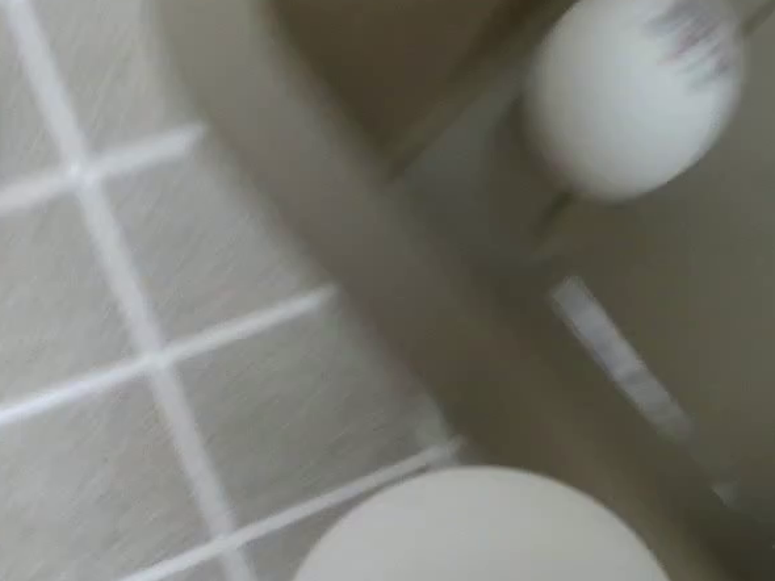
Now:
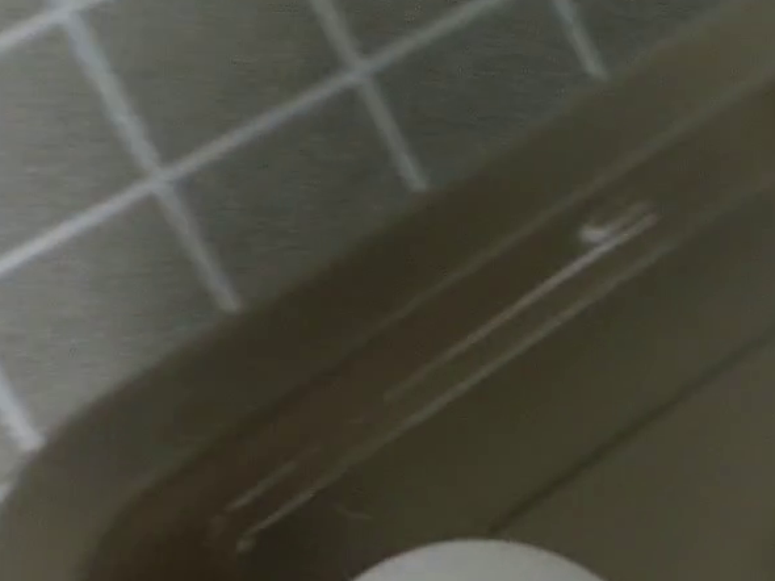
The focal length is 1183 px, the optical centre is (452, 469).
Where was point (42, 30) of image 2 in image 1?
out of view
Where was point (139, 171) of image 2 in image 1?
out of view
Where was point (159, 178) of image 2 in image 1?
out of view
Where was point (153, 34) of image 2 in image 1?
out of view
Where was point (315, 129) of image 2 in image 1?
out of view
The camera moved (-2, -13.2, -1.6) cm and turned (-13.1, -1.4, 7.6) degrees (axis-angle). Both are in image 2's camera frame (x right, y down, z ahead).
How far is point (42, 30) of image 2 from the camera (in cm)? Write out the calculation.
Match in image 1: out of view, so can't triangulate
Depth ≈ 23.6 cm
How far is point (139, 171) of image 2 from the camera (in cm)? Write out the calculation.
Match in image 1: out of view, so can't triangulate
Depth ≈ 23.9 cm
